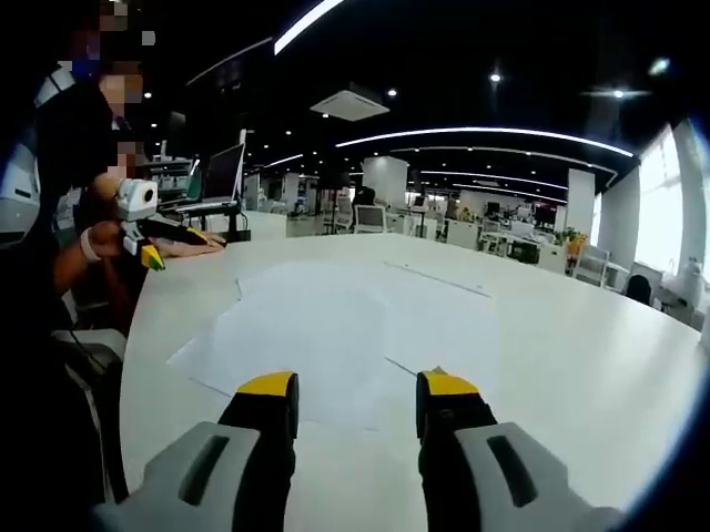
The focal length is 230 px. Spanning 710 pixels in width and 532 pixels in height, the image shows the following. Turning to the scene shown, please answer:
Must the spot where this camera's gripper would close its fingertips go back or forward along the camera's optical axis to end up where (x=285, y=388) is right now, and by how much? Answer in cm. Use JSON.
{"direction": "back", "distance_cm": 4.0}

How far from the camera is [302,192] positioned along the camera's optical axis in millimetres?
4849

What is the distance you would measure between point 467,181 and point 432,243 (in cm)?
483.4

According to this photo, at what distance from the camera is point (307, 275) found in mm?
475

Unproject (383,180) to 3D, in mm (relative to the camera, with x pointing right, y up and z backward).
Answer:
(583, 2009, -4885)

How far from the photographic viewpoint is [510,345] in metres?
0.249

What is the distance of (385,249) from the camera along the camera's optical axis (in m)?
0.804

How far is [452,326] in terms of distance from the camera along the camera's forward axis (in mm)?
303

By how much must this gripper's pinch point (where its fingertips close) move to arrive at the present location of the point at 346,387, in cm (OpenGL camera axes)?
(-2.0, -4.7, -5.6)

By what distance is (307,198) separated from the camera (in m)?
4.857

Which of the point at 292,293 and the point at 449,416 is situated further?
the point at 292,293

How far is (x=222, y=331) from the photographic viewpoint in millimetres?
239

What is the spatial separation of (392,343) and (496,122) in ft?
14.054

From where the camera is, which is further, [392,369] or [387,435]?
[392,369]

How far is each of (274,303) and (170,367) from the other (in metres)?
0.191

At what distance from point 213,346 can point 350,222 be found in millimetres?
3630

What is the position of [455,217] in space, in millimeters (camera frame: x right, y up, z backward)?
(2279, 1216, -4958)

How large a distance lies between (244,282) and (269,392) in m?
0.366

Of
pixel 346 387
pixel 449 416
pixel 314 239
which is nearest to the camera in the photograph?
pixel 449 416

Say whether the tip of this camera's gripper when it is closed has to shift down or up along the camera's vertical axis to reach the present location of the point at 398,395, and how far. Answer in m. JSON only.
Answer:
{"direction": "down", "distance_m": 0.052}

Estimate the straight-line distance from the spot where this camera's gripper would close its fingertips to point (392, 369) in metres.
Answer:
0.097

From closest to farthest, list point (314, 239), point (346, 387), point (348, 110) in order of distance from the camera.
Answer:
point (346, 387)
point (314, 239)
point (348, 110)

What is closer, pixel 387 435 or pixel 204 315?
pixel 387 435

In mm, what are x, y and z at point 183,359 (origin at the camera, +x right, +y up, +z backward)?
(-177, -92, -175)

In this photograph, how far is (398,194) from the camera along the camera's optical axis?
5047mm

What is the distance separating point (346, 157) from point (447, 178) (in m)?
2.461

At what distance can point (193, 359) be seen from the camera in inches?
7.10
